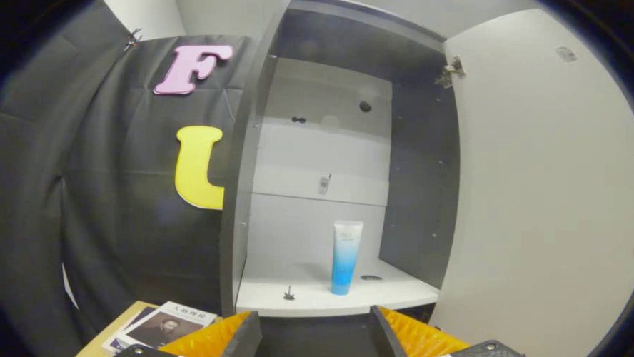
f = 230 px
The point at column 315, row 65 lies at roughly 62.6 cm from the camera.
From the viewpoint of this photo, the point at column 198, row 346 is 7.1 cm away.
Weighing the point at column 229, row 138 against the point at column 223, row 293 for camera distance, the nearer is the point at column 223, row 293.
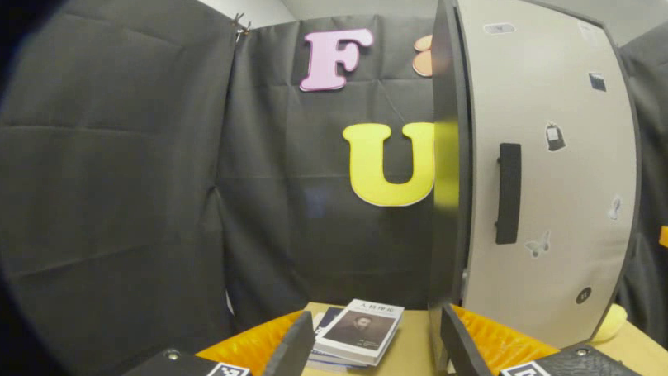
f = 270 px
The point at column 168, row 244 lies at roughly 75.3 cm from the camera.
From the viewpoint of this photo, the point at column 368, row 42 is 95.2 cm away.
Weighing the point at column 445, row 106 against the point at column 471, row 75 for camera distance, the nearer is the point at column 471, row 75.
